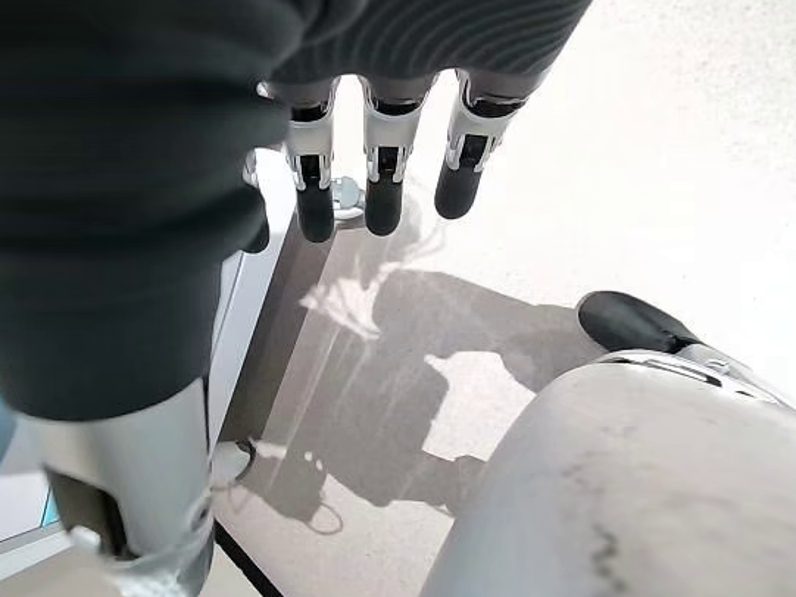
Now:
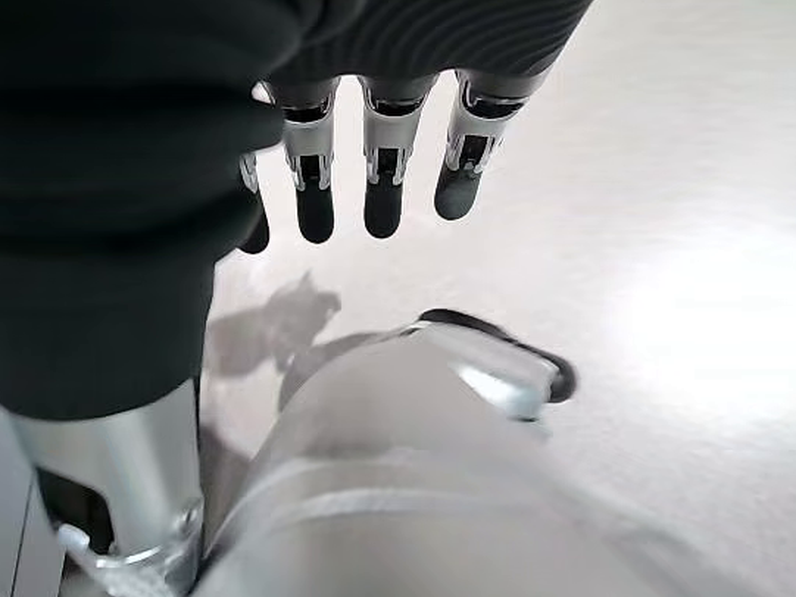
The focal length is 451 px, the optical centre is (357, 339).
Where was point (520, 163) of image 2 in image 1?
[755, 125]
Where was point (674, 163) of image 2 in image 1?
out of view
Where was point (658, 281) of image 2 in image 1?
out of view
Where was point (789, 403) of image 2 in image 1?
out of view
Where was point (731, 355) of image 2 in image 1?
out of view
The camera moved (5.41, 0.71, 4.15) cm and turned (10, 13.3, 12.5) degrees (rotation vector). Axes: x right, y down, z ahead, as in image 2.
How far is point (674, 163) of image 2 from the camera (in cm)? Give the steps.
Match in image 1: out of view, so can't triangulate
Depth by eye ≈ 53.7 cm
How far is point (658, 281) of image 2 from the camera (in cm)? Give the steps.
Match in image 1: out of view, so can't triangulate
Depth by eye ≈ 54.2 cm
